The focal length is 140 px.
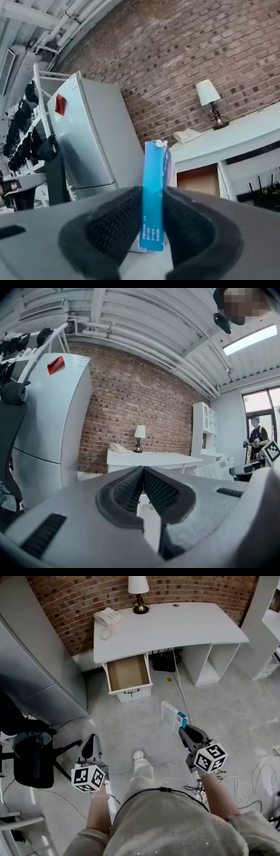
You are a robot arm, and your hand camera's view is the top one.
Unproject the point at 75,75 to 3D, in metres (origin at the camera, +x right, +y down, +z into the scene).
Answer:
(-0.475, -0.452, 0.879)

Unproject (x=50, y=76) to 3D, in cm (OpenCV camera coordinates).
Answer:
(-114.5, -75.8, 145.1)

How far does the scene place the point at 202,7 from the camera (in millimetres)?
798

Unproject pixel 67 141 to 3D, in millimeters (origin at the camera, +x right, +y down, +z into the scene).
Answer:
(-586, 24, 1053)

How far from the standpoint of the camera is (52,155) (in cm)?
93.1

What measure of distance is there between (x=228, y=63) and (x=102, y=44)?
1417mm

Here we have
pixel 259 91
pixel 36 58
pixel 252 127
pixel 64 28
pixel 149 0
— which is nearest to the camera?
pixel 252 127

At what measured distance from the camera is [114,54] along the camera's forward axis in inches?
53.16

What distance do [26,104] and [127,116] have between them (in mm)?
1254

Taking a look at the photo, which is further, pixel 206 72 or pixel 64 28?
pixel 64 28

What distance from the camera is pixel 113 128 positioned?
1.101 m

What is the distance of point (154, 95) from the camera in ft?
4.062

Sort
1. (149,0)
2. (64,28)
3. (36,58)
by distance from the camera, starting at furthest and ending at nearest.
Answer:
(36,58) → (64,28) → (149,0)

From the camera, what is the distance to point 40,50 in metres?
1.486

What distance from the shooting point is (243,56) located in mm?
776

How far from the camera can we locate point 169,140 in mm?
1266

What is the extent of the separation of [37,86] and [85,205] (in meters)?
1.516

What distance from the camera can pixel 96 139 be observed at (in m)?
0.911

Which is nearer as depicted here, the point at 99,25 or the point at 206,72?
the point at 206,72

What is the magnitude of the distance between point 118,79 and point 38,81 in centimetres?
82.9

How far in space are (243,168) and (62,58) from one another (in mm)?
2738

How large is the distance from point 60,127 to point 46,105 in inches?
17.08

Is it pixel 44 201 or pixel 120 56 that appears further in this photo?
pixel 44 201
